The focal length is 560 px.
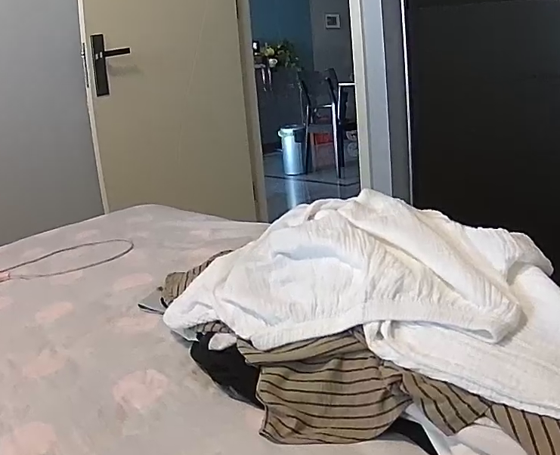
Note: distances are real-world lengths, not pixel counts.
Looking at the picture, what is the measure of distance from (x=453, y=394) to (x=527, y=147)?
149.8cm

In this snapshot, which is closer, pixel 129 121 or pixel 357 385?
pixel 357 385

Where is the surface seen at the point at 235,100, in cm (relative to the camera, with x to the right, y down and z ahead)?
(-22.5, -62.9, 274.0)

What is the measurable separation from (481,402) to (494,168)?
1564mm

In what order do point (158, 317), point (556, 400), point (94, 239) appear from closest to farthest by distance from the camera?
point (556, 400), point (158, 317), point (94, 239)

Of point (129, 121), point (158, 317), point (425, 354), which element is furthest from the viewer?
point (129, 121)

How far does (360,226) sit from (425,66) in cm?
151.7

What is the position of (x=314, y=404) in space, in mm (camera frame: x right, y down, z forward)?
(32, 170, 523)

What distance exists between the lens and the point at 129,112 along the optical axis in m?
2.379

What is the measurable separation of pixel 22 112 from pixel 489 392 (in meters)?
2.215

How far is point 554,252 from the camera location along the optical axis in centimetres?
170.5

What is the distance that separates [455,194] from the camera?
2.002m

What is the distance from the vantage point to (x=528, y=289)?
1.623 feet

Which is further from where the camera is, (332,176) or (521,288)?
(332,176)

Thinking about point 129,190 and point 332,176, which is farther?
point 332,176

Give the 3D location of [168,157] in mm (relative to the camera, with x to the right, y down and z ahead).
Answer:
(-507, -326, 2523)

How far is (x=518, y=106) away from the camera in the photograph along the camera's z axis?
5.611 ft

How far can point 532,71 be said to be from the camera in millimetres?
1633

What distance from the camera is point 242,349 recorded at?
60.3 centimetres

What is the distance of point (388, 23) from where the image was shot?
200.7 centimetres

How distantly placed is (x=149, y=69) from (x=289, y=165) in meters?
2.518

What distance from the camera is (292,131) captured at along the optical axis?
477.2cm

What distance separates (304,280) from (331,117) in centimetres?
421.2
